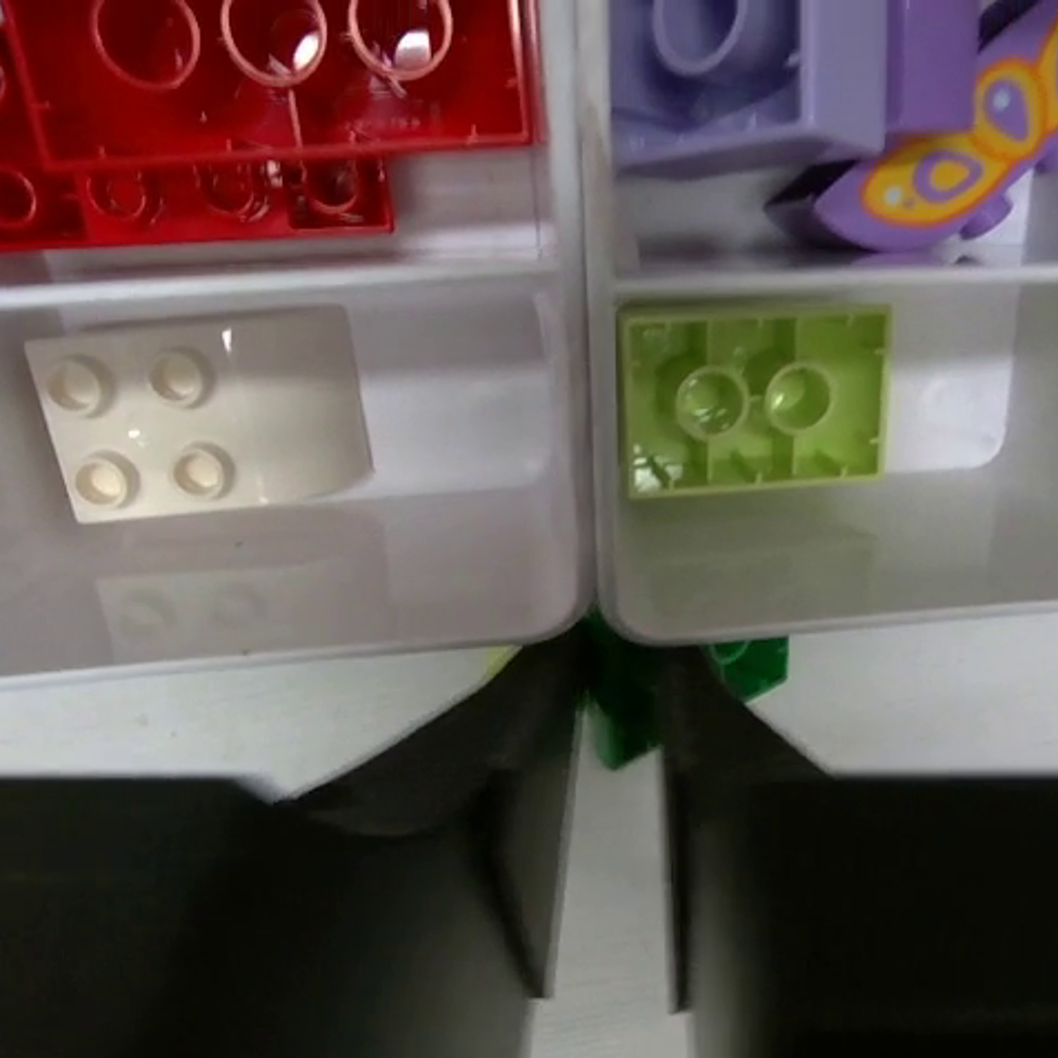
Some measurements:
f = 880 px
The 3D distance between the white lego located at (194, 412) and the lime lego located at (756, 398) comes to 10 centimetres.
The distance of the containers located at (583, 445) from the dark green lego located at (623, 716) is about 6 centimetres.
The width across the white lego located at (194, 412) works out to 3 centimetres.
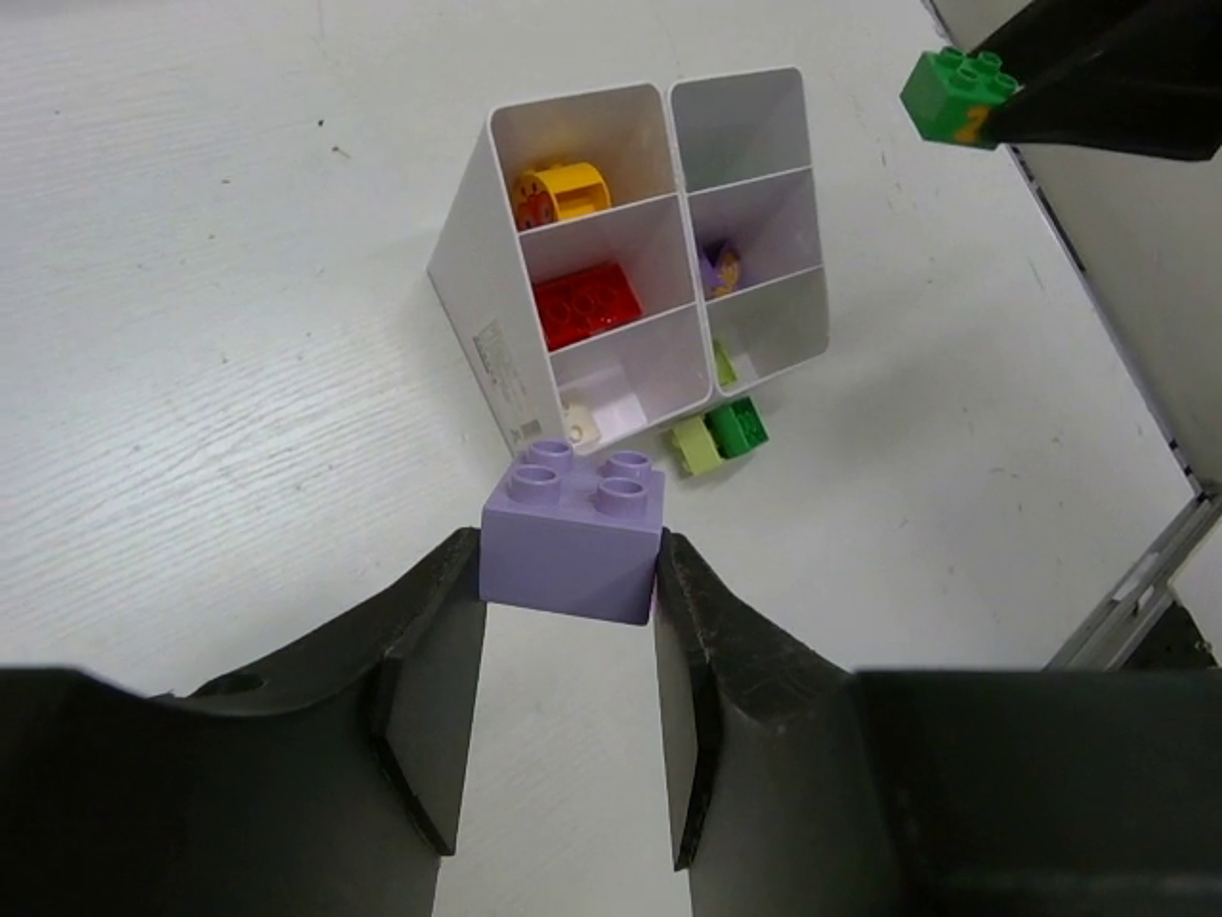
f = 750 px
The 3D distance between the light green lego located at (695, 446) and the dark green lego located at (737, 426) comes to 3 centimetres.
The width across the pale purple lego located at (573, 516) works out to 3 centimetres.
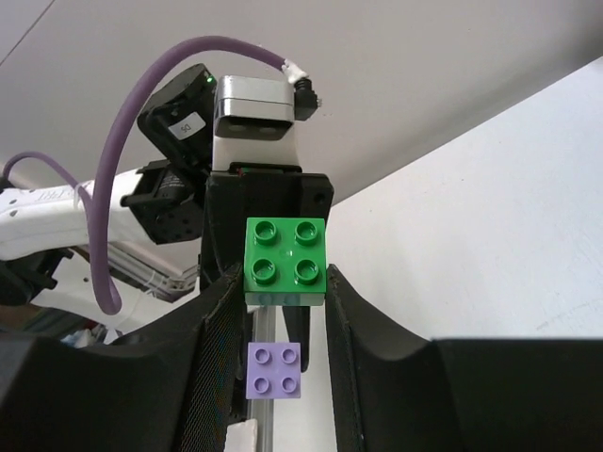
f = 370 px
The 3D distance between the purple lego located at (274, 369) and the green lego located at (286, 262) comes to 10 centimetres.
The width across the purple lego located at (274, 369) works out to 3 centimetres.
